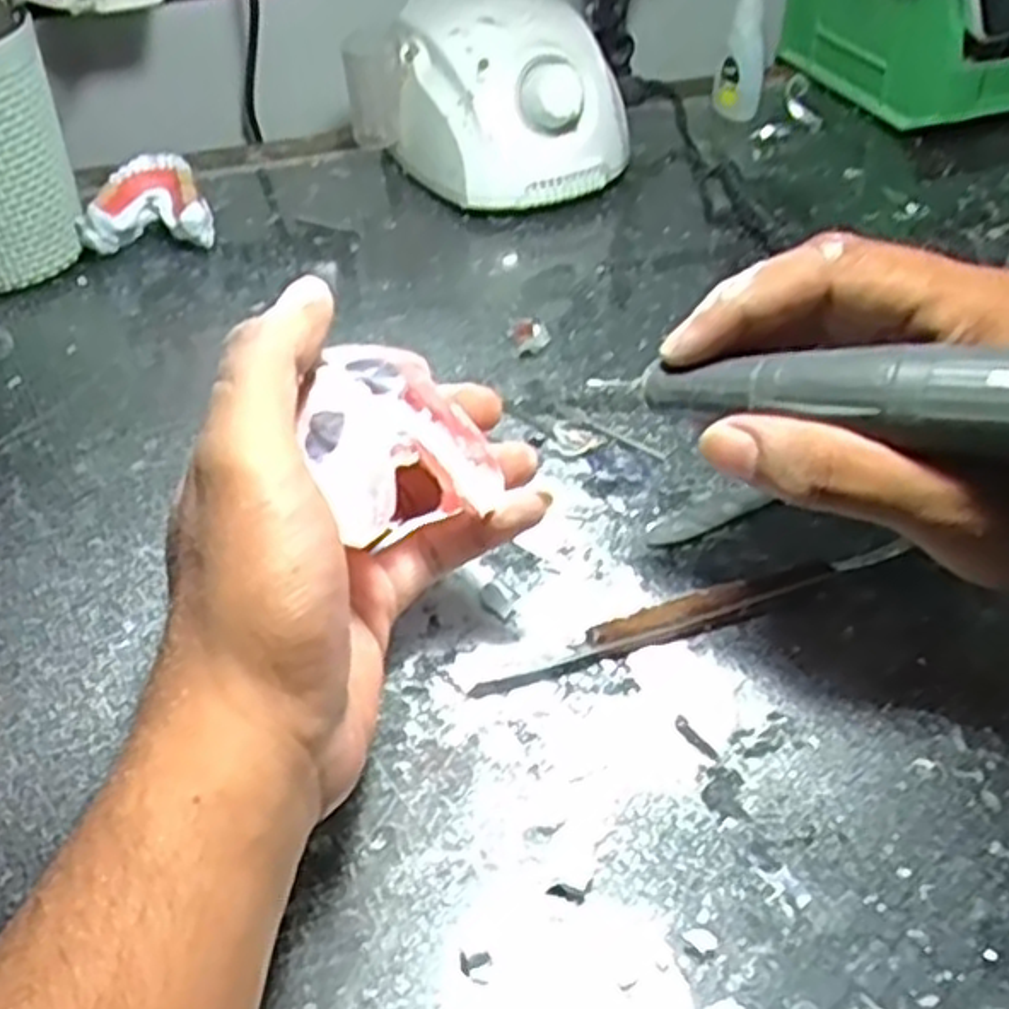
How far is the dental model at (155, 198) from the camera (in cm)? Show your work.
Edge pixels: (78, 222), (214, 222)
Actual size ≈ 7.2 cm
Size in the image = 214 − 78 = 136 px
Focal length ≈ 1010 px
Distance = focal length × actual size / size in the image = 1010 × 7.2 / 136 = 53.5 cm
